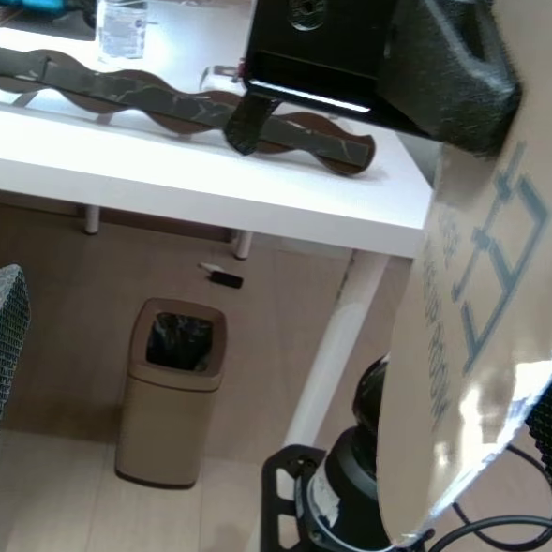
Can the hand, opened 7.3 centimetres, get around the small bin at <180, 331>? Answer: No.
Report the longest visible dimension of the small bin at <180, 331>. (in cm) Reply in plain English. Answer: My estimate is 34.8 centimetres.
